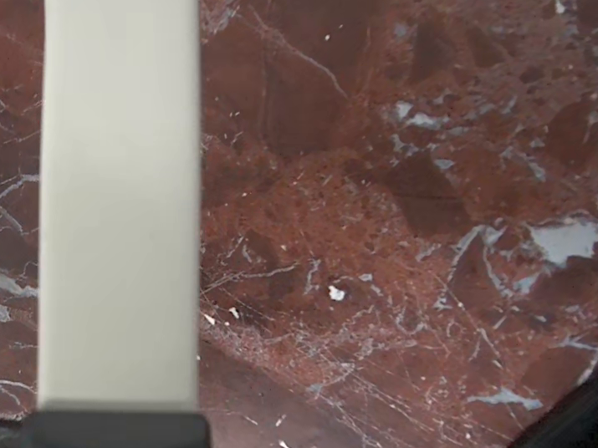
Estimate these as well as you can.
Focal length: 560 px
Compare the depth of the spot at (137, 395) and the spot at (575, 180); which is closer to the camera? When the spot at (137, 395) and the spot at (575, 180) are compared by distance to the camera, the closer is the spot at (137, 395).
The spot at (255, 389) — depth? Measured from the camera, the spot at (255, 389) is 9.7 inches away.
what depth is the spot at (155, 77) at In camera coordinates, the spot at (155, 77) has a depth of 3.2 inches.
